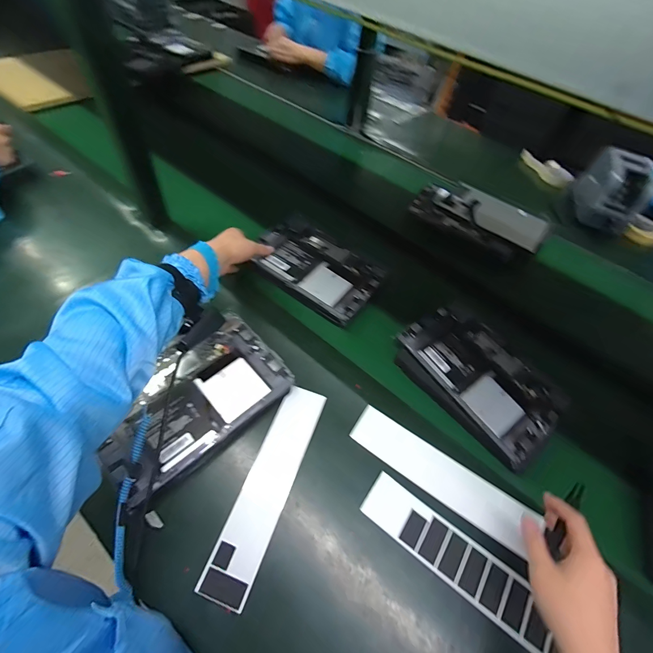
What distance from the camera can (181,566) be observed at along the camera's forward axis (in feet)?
1.253

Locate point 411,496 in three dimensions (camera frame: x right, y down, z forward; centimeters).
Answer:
(11.4, 22.9, 44.4)

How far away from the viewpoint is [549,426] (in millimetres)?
502

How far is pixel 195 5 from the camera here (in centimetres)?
186.9

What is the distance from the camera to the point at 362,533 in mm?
415

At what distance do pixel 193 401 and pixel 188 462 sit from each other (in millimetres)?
82

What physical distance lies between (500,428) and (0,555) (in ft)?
1.770

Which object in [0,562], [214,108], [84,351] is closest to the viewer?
[0,562]

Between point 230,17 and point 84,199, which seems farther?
point 230,17

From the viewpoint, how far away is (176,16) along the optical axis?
144.4 cm

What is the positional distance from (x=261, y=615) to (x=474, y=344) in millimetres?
487

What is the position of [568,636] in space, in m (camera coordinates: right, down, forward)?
(0.221, 0.282, 0.301)

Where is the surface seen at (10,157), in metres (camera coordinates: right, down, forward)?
(-0.669, -0.358, 0.699)

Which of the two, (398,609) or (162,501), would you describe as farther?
(162,501)

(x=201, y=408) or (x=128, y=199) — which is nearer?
(x=201, y=408)

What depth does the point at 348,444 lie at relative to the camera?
470 mm

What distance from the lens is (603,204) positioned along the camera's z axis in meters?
0.820

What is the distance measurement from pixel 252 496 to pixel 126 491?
0.481 feet

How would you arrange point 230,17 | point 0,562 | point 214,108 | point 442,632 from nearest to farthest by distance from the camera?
point 0,562 < point 442,632 < point 214,108 < point 230,17

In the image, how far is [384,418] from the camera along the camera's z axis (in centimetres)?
49.7

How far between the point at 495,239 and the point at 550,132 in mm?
2026

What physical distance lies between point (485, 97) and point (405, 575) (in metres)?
2.821

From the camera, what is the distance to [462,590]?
0.393 metres
